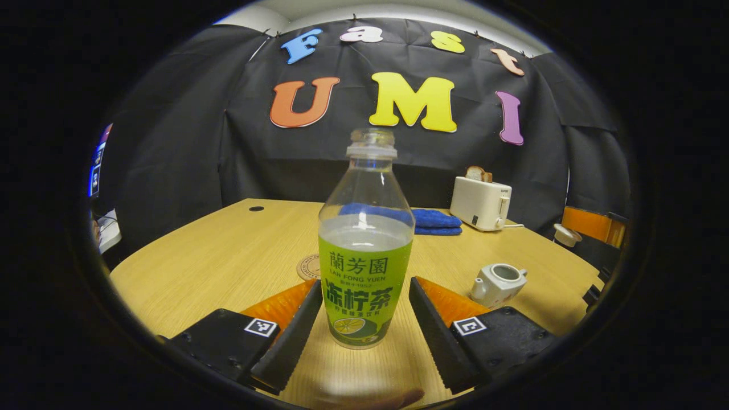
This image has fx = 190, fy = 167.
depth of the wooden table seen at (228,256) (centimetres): 24.9
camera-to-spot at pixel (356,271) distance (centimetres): 9.7
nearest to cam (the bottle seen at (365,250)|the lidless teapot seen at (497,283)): bottle
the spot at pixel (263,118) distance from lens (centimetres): 57.7
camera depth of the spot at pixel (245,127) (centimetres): 57.9
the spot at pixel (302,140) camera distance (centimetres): 59.8
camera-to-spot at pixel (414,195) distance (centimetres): 64.1
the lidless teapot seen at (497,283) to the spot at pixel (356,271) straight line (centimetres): 15.7
